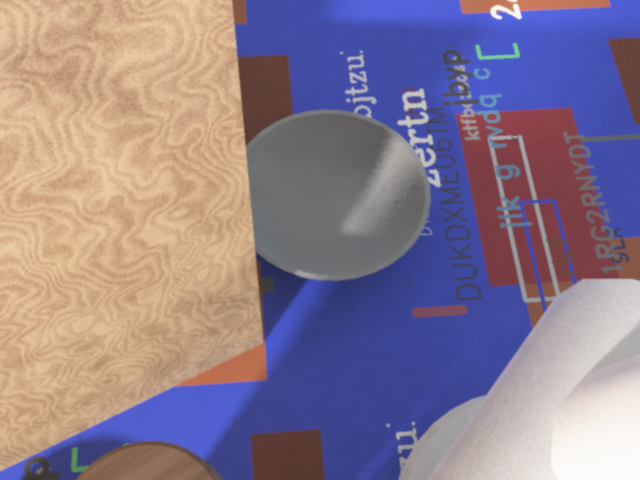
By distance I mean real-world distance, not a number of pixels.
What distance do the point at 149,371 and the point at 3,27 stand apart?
0.248 m

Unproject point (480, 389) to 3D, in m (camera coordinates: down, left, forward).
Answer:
(0.082, -0.088, 0.464)

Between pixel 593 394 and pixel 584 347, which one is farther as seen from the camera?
pixel 584 347

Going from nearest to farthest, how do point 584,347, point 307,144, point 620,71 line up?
point 584,347, point 307,144, point 620,71

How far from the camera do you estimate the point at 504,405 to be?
11.86 inches

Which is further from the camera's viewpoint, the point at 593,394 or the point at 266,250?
the point at 266,250

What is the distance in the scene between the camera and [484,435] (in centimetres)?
29.6

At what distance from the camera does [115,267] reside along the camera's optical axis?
33.0 cm

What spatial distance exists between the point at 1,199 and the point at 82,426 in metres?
0.212

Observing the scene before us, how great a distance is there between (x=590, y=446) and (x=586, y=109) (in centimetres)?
35.5

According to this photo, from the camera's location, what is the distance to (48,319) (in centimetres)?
33.6

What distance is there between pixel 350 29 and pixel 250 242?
269 mm

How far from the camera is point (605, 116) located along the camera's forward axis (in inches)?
21.92

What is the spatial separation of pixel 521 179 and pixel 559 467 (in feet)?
0.956

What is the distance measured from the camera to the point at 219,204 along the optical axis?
1.083 ft

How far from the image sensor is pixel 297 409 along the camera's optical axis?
45.6 centimetres

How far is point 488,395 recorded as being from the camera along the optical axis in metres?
0.327

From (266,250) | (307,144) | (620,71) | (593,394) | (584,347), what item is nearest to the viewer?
(593,394)

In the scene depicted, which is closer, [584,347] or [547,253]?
[584,347]

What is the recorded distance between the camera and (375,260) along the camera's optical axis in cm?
48.3

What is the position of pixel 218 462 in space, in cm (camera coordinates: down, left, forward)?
(11.7, 5.3, 44.1)

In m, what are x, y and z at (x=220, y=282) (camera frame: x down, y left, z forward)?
(0.019, 0.046, 0.386)

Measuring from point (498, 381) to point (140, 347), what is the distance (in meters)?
0.170
